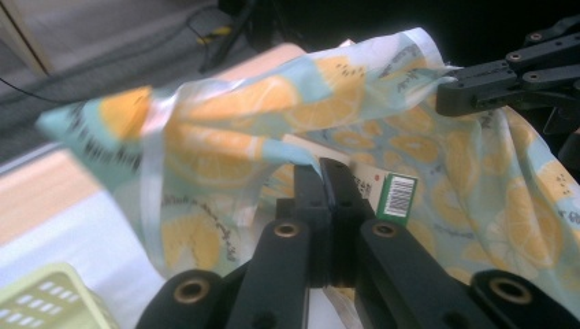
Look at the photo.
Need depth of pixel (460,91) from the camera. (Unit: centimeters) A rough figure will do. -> 17 centimeters
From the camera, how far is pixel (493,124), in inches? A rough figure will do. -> 7 inches
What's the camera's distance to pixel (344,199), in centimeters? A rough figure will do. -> 9 centimeters
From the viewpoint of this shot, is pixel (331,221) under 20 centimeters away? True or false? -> true
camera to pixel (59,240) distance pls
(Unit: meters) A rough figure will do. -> 0.32 meters
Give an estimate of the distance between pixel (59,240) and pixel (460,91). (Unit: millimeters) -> 398 millimeters
